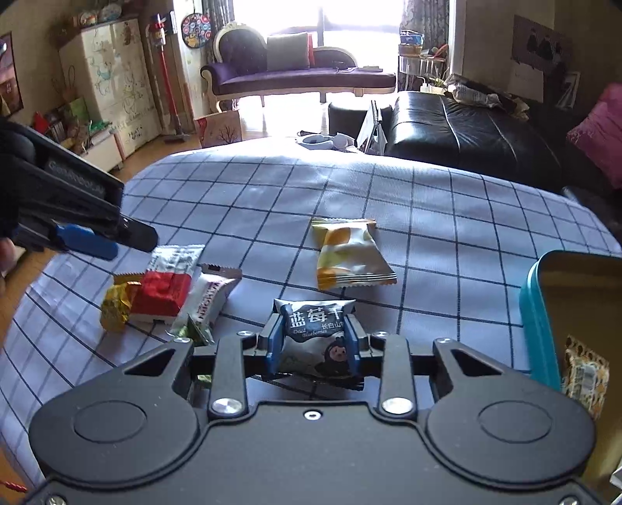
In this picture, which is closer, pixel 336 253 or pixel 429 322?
pixel 429 322

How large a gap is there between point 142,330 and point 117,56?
259.8 centimetres

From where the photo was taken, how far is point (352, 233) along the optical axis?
8.15 inches

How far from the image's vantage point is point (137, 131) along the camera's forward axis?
2023 millimetres

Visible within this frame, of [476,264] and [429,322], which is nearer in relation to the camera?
[429,322]

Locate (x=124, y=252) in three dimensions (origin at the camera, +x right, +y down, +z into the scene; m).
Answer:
(-0.183, 0.000, 0.238)

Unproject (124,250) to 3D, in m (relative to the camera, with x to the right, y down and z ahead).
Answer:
(-0.186, -0.002, 0.240)

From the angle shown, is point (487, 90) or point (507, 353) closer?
point (507, 353)

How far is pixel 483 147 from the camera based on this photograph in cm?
90.1

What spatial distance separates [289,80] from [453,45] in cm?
127.6

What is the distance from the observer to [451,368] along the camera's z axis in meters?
0.067

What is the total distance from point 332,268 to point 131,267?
0.588 ft

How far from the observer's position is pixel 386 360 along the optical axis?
76 mm

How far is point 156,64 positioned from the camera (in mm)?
1789

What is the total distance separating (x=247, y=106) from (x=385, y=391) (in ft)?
10.122

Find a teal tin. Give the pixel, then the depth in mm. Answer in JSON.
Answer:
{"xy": [535, 311], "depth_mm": 142}

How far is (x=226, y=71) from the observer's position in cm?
209.4

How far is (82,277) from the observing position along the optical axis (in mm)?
216
